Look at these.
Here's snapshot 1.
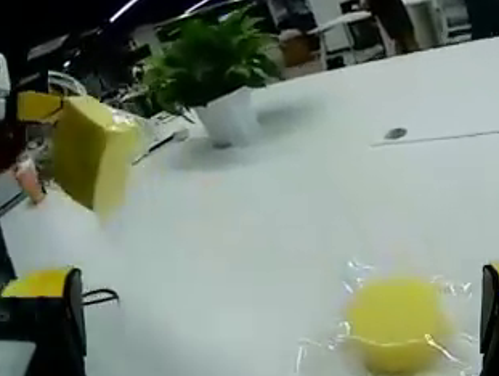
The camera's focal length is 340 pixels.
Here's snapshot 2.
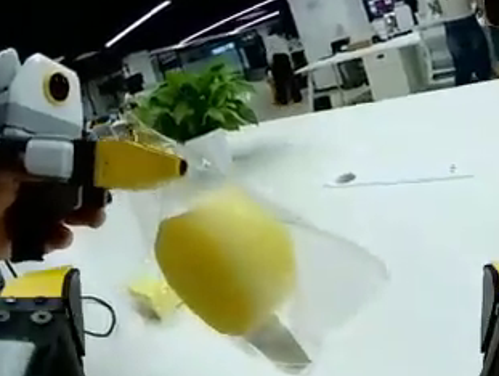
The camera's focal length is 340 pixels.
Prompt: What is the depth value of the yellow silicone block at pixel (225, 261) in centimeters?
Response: Looks like 15.7 centimetres.

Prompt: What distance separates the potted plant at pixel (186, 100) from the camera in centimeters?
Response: The camera is 85.4 centimetres from the potted plant at pixel (186, 100).

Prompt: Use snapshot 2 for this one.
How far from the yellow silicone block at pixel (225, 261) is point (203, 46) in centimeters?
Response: roughly 553.5 centimetres

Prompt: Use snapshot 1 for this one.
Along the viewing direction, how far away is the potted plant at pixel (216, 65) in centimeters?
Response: The camera is 75.5 centimetres from the potted plant at pixel (216, 65).

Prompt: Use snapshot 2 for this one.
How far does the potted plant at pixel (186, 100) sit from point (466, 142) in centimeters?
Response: Around 67.4 centimetres.

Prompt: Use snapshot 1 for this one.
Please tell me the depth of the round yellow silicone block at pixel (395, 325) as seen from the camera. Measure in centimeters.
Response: The round yellow silicone block at pixel (395, 325) sits about 21.6 centimetres away.

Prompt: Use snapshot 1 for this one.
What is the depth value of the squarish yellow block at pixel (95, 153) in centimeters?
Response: Estimated at 26.2 centimetres.

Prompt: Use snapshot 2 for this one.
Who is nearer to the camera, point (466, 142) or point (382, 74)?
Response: That would be point (466, 142).

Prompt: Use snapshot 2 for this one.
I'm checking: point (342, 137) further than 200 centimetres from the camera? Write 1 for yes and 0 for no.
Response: 0

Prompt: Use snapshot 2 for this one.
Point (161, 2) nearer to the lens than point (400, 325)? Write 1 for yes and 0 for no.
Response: 0

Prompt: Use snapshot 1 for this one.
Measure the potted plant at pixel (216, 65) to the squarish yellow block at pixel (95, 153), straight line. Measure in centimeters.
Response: The distance is about 56.0 centimetres.

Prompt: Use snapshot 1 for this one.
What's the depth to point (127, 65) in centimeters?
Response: Looks like 528.9 centimetres.

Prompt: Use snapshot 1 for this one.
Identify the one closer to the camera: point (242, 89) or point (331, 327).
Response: Going with point (331, 327).

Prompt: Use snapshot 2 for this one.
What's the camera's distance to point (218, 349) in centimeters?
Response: Somewhere near 35.8 centimetres.

